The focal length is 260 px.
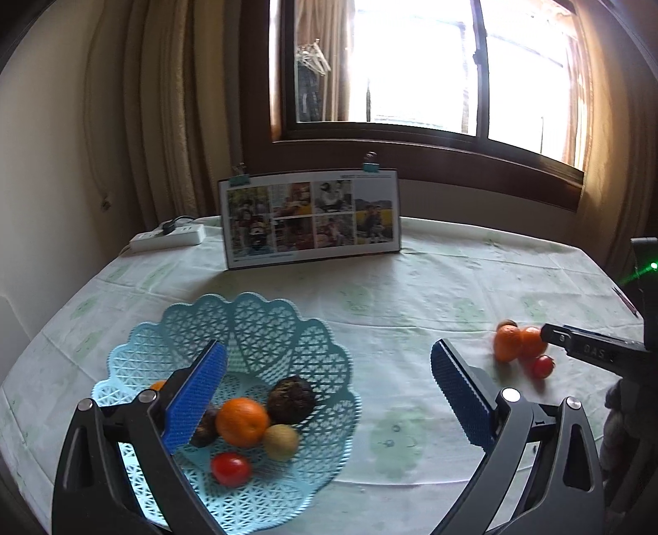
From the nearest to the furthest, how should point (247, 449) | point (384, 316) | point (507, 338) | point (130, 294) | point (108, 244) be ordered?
point (247, 449)
point (507, 338)
point (384, 316)
point (130, 294)
point (108, 244)

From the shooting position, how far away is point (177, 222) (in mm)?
526

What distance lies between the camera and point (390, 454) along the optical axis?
0.515 feet

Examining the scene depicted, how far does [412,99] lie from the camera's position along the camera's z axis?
0.777 meters

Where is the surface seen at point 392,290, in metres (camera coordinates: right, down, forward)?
(0.087, 0.031, 0.344)

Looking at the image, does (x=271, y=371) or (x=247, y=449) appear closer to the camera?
(x=247, y=449)

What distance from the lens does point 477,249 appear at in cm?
45.0

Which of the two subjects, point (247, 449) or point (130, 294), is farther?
point (130, 294)

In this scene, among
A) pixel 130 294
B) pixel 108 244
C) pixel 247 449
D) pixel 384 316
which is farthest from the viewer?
pixel 108 244

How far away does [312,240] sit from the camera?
0.410 metres

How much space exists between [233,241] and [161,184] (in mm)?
572

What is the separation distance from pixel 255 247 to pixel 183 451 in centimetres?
31.1

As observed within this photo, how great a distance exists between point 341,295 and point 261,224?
170 millimetres

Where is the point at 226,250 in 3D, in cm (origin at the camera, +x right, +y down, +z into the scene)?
(-16.5, -2.8, 38.8)

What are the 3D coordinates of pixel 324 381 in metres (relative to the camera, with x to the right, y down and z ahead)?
(-0.004, 0.091, 0.189)

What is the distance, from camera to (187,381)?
74 mm

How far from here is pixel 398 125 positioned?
0.777 meters

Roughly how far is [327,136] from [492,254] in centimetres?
65.9

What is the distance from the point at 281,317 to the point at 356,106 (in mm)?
908

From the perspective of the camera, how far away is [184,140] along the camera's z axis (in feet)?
2.032

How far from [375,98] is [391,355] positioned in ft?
3.039

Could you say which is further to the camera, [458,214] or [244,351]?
[458,214]

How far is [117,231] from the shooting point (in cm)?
65.4
